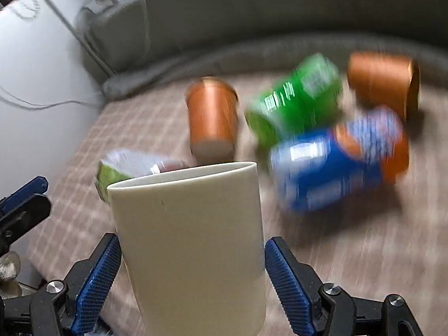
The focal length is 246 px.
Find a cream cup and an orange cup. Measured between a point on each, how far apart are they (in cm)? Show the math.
Cream cup: pixel (194, 262), depth ≈ 8.9 cm
Orange cup: pixel (213, 115), depth ≈ 27.5 cm
Offset in the image plane ≈ 10.5 cm
Depth offset = 27.5 - 8.9 = 18.6 cm
Distance = √(offset in the image plane² + depth offset²) = √(10.5² + 18.6²) = 21.4 cm
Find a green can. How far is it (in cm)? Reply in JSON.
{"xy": [297, 99], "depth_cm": 22.5}
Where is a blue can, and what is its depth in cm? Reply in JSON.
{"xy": [337, 167], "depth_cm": 16.4}
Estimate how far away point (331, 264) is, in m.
0.173
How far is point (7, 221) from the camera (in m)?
0.133
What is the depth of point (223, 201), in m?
0.090
